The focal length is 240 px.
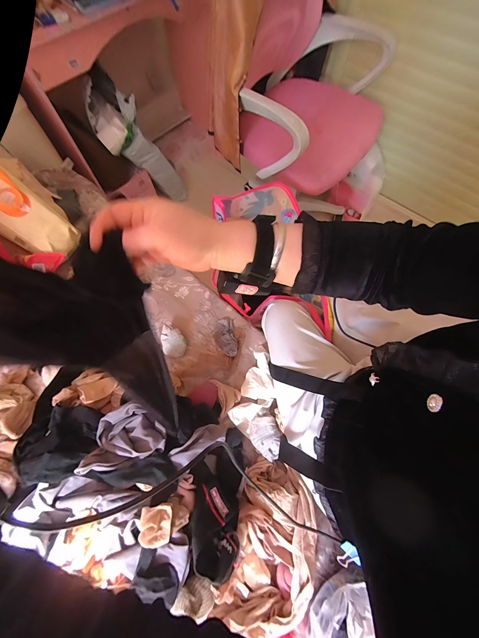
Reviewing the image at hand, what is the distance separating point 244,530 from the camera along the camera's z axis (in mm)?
433

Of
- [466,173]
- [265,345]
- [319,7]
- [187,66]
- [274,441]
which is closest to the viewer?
[274,441]

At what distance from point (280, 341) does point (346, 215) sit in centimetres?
99.4

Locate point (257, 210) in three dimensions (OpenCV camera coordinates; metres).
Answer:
(0.066, -0.390, 0.873)

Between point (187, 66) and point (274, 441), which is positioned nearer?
point (274, 441)

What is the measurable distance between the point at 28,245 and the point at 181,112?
51.06 inches

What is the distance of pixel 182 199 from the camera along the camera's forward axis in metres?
1.350

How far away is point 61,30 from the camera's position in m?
0.690

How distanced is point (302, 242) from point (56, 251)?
27.94 inches

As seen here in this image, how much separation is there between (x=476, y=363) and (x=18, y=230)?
0.901 m

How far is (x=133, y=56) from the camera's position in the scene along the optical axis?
1.180 meters

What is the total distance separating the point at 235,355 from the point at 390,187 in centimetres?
111.6

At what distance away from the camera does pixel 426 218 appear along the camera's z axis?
1159 mm

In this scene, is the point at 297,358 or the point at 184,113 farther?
the point at 184,113

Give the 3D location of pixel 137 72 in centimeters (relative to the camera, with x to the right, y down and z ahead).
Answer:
(-51.7, -125.4, 123.3)

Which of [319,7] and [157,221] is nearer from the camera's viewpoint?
[157,221]

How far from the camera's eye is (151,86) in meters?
1.295

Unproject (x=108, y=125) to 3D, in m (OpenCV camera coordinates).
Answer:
(-0.508, -0.753, 0.945)

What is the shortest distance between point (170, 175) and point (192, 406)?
1.174 meters

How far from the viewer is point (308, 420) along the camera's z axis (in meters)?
0.446

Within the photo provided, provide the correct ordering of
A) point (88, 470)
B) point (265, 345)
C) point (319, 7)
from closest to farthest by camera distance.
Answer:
point (88, 470) < point (265, 345) < point (319, 7)

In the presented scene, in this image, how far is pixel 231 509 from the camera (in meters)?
0.416

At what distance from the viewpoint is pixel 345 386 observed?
400 mm
